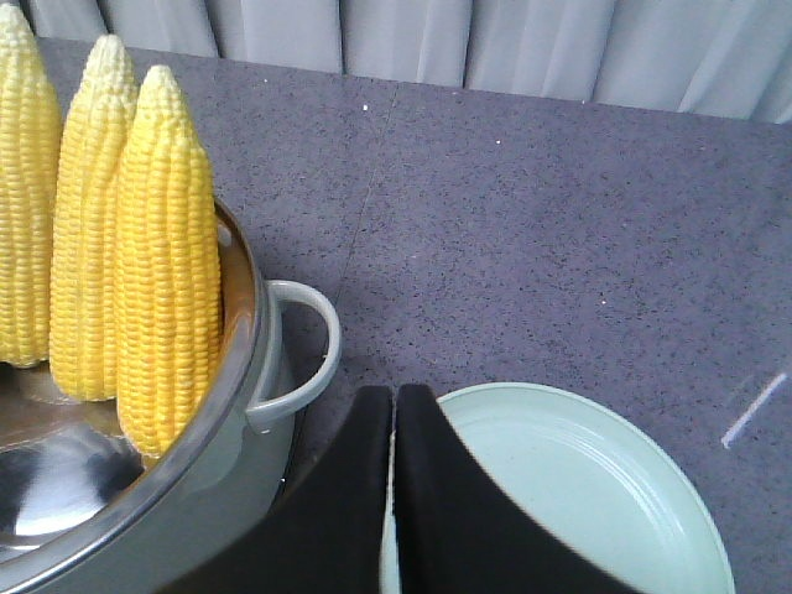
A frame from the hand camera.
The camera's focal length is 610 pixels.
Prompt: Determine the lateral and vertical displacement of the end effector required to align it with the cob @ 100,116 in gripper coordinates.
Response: Left: 13.7 cm / up: 3.7 cm

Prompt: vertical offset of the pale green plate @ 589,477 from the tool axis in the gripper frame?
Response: Down: 16.7 cm

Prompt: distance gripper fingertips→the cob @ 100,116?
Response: About 24.6 cm

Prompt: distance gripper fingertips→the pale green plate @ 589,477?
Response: About 28.0 cm

